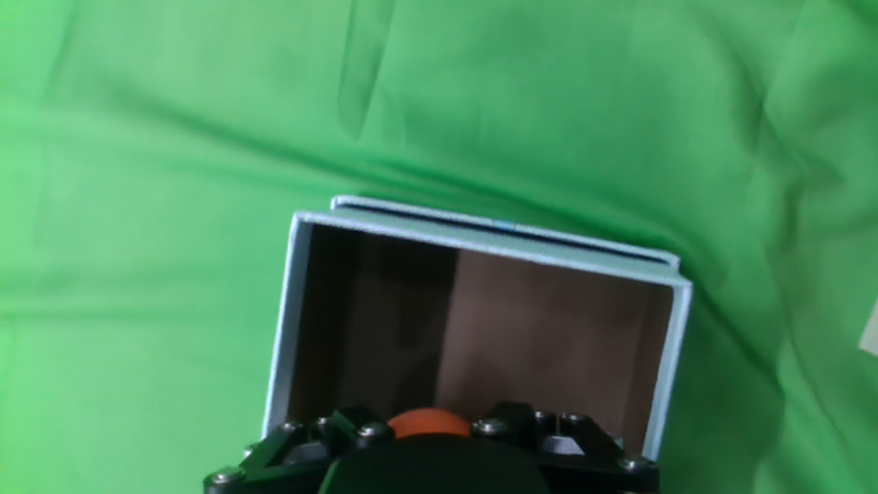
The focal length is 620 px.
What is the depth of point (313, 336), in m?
0.280
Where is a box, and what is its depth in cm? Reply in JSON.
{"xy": [456, 310], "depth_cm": 30.0}
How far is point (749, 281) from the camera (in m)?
0.275
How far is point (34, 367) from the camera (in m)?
0.350
